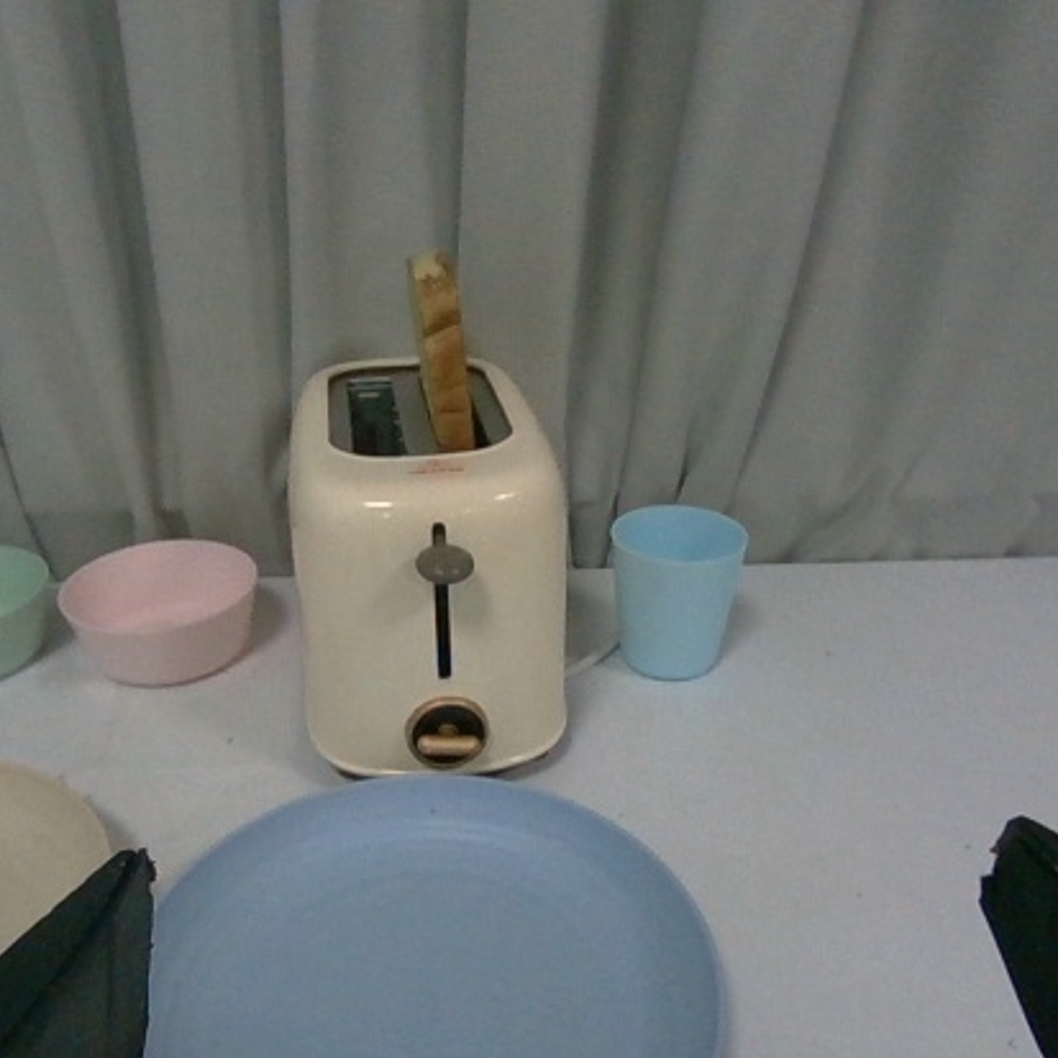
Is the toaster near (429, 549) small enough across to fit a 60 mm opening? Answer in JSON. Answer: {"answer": false}
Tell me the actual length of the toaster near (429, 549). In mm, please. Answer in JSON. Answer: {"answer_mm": 192}
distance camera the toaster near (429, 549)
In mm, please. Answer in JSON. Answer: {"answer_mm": 443}
